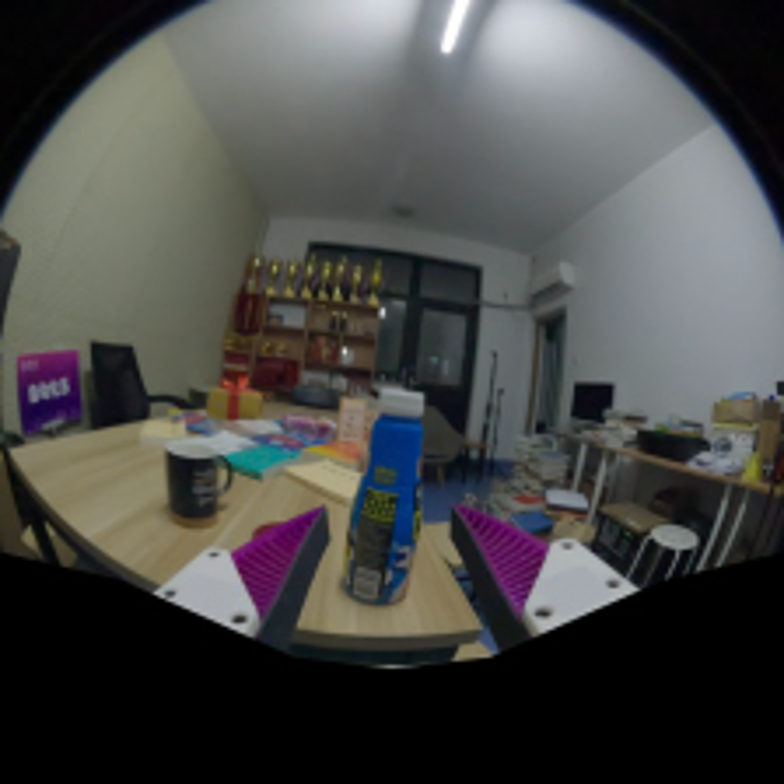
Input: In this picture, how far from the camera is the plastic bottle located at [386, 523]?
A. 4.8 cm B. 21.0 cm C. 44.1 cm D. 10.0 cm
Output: B
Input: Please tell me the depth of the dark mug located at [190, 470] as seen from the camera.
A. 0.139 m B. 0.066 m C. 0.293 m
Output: C
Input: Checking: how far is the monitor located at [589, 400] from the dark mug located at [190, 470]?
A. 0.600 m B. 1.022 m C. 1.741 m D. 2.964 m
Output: D
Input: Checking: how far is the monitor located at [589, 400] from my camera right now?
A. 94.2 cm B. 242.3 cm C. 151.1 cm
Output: B
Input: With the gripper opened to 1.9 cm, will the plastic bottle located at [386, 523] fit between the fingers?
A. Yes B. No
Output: B
